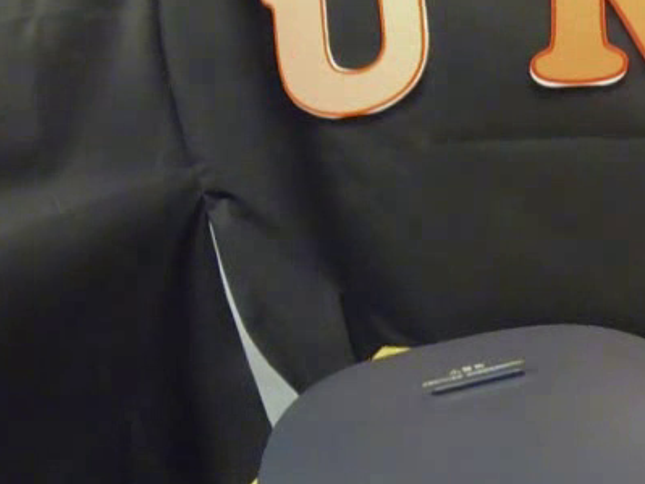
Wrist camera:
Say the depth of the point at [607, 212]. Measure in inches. roughly 21.3 in
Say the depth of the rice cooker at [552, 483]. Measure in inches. roughly 5.6 in
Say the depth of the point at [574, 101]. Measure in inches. roughly 20.9 in
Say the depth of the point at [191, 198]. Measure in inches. roughly 37.2 in
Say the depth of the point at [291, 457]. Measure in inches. roughly 7.8 in
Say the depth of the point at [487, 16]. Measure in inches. roughly 22.3 in
